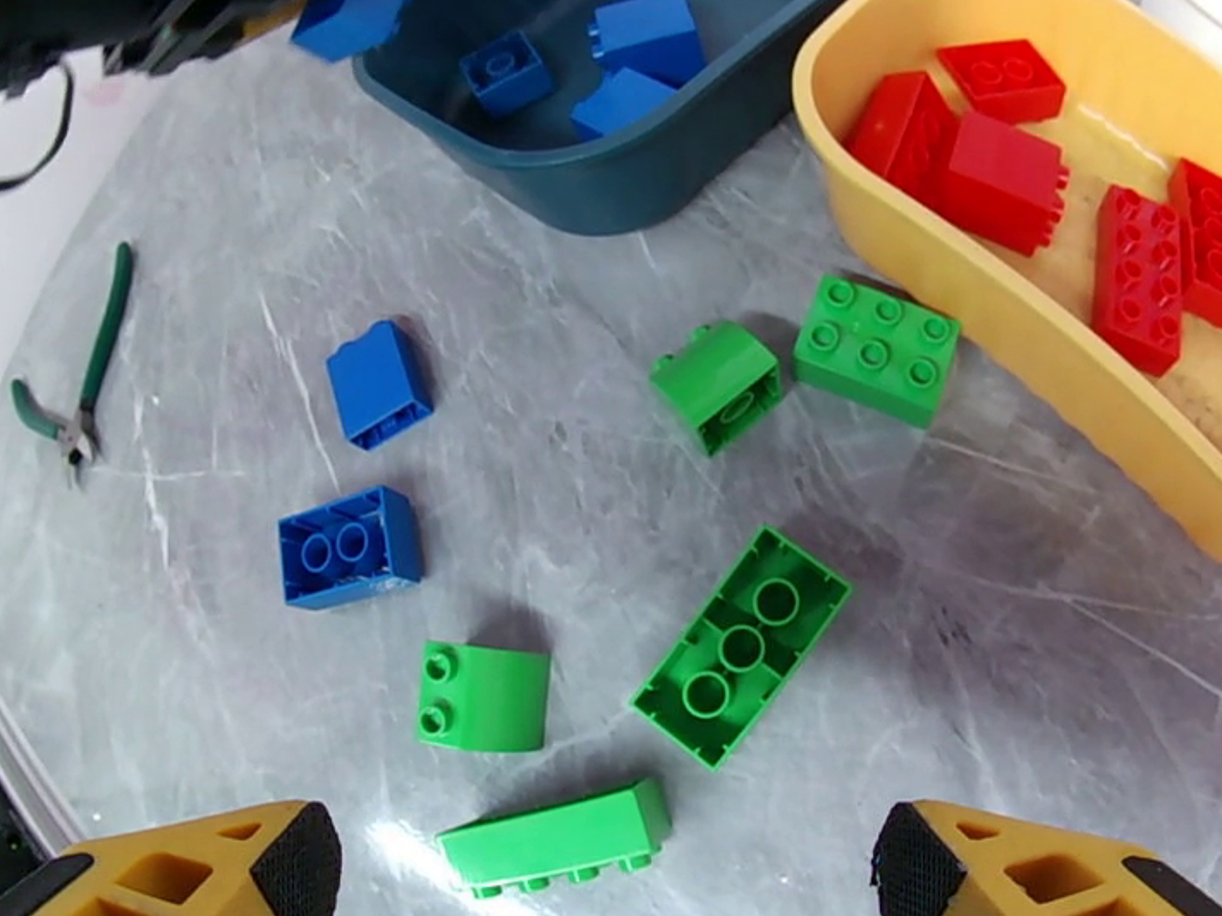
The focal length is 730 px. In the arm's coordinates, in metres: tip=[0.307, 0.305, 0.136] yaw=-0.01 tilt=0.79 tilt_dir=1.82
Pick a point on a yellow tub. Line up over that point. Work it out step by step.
Yellow tub: at (961, 305)
Spot straight below the gripper: (711, 770)
Offset right in the image ≈ 0.085 m
Offset up in the image ≈ 0.127 m
Image right, in the arm's axes = (cos(yaw), sin(yaw)) = (cos(-0.01), sin(-0.01)) = (1.000, -0.010)
Image up, in the arm's axes = (-sin(yaw), cos(yaw)) = (0.010, 1.000)
Move = offset right · image right + offset up · image up = 0.085 · (1.000, -0.010) + 0.127 · (0.010, 1.000) = (0.086, 0.126) m
Target = tip + move = (0.307, 0.305) + (0.086, 0.126) = (0.393, 0.431) m
Distance to move = √(0.086² + 0.126²) = 0.153 m
Lined up already (within 0.02 m)? 0.153 ≥ 0.02, so no
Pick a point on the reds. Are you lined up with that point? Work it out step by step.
Reds: at (995, 179)
Spot straight below the gripper: (711, 770)
Offset right in the image ≈ 0.108 m
Offset up in the image ≈ 0.170 m
Image right, in the arm's axes = (cos(yaw), sin(yaw)) = (cos(-0.01), sin(-0.01)) = (1.000, -0.010)
Image up, in the arm's axes = (-sin(yaw), cos(yaw)) = (0.010, 1.000)
Move = offset right · image right + offset up · image up = 0.108 · (1.000, -0.010) + 0.170 · (0.010, 1.000) = (0.110, 0.169) m
Target = tip + move = (0.307, 0.305) + (0.110, 0.169) = (0.417, 0.474) m
Distance to move = √(0.110² + 0.169²) = 0.202 m
Lined up (within 0.02 m)? 0.202 ≥ 0.02, so no
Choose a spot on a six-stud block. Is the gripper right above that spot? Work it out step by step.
Six-stud block: at (873, 346)
Spot straight below the gripper: (711, 770)
Offset right in the image ≈ 0.057 m
Offset up in the image ≈ 0.121 m
Image right, in the arm's axes = (cos(yaw), sin(yaw)) = (cos(-0.01), sin(-0.01)) = (1.000, -0.010)
Image up, in the arm's axes = (-sin(yaw), cos(yaw)) = (0.010, 1.000)
Move = offset right · image right + offset up · image up = 0.057 · (1.000, -0.010) + 0.121 · (0.010, 1.000) = (0.058, 0.120) m
Target = tip + move = (0.307, 0.305) + (0.058, 0.120) = (0.365, 0.425) m
Distance to move = √(0.058² + 0.120²) = 0.133 m
Lined up (within 0.02 m)? 0.133 ≥ 0.02, so no
